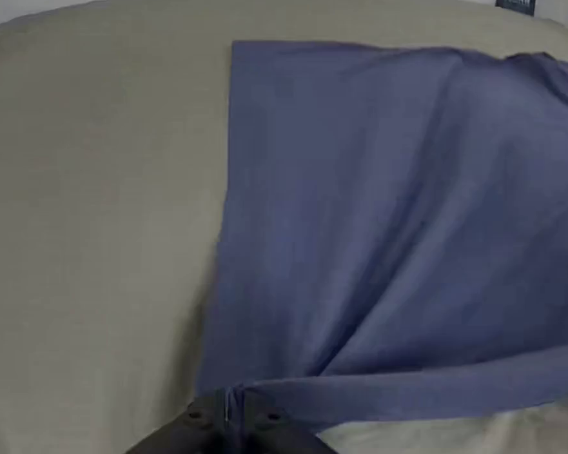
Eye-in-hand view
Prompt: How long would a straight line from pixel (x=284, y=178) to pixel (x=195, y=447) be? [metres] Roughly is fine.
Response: 0.21m.

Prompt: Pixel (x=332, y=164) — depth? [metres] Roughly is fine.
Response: 0.27m.

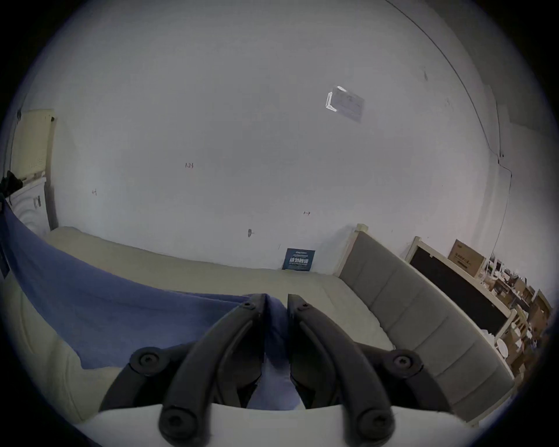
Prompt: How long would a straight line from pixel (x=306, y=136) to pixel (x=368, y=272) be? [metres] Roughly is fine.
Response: 0.73m.

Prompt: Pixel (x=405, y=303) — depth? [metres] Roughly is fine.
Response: 0.48m.

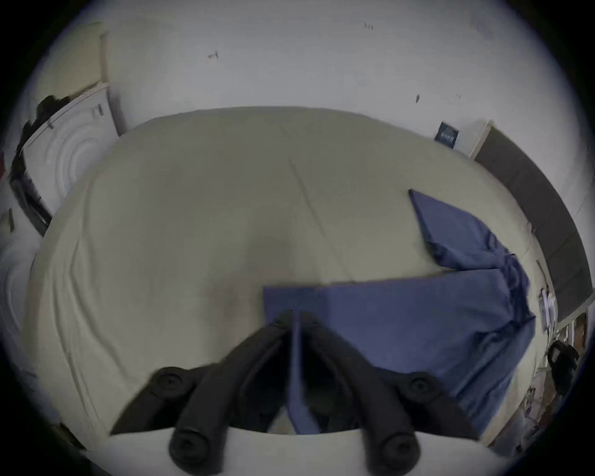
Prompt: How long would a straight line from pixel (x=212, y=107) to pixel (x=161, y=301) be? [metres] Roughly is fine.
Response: 0.87m.

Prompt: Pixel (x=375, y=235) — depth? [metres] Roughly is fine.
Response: 0.20m.

